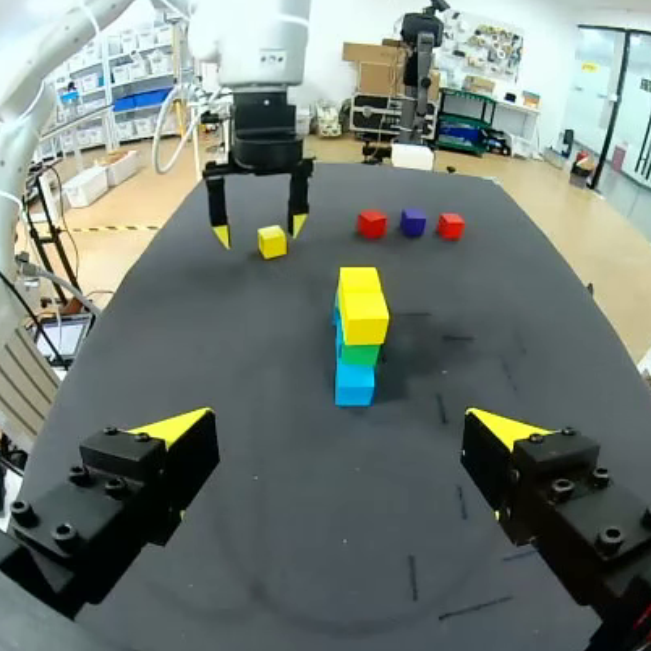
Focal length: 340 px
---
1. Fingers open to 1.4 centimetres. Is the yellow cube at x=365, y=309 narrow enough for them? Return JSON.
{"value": false}
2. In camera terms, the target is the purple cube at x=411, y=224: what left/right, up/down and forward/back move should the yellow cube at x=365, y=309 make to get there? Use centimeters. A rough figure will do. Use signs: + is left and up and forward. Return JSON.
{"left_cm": -8, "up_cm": 12, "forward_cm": 26}
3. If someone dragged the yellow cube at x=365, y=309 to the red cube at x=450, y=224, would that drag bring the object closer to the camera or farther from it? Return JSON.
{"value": "farther"}
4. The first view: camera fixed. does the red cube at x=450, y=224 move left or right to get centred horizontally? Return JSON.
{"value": "left"}
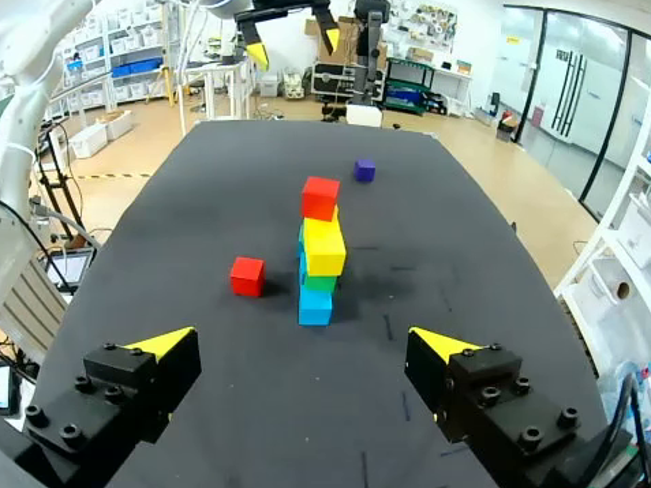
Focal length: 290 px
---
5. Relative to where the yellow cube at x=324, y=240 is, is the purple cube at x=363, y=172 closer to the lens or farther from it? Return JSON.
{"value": "farther"}
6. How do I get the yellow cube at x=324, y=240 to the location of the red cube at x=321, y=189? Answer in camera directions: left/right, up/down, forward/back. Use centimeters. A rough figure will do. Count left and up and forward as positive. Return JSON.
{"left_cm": 0, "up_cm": 5, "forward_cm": 1}
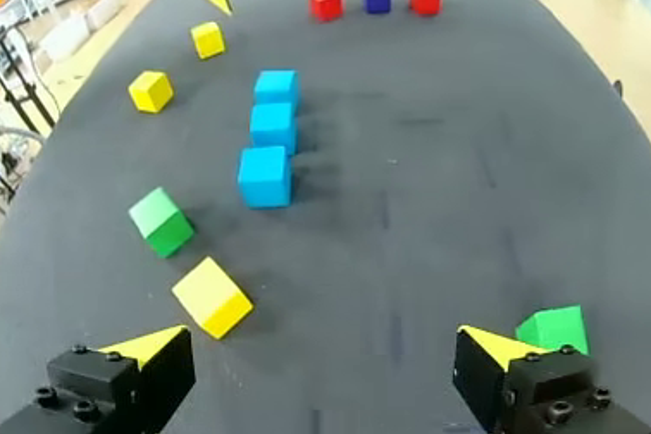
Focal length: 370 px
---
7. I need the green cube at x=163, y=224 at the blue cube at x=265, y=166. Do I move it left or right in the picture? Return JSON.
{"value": "right"}
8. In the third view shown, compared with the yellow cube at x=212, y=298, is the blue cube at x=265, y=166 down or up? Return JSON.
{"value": "up"}
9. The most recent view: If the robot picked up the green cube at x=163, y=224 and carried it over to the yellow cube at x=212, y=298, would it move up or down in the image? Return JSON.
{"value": "down"}
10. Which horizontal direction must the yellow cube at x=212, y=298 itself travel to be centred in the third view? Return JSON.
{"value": "right"}
